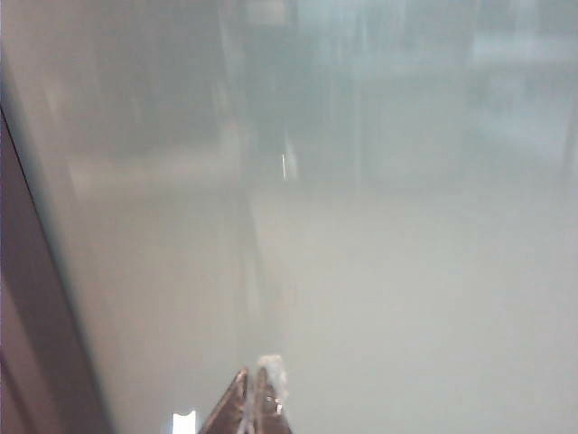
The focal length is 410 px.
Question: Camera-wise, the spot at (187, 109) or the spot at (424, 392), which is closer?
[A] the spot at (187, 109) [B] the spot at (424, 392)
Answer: A

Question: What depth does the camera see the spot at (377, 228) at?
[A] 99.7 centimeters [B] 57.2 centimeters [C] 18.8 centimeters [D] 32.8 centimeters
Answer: D

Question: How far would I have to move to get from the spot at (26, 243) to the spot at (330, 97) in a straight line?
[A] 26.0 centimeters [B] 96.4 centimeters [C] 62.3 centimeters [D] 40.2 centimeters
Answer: A

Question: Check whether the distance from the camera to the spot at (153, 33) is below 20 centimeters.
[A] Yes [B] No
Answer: B

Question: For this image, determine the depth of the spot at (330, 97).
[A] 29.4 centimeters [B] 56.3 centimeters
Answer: A

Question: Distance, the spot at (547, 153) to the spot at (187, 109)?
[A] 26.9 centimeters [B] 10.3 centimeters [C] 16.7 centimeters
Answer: A

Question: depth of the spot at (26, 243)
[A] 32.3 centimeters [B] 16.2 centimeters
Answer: A

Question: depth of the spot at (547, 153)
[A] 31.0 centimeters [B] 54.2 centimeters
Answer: A

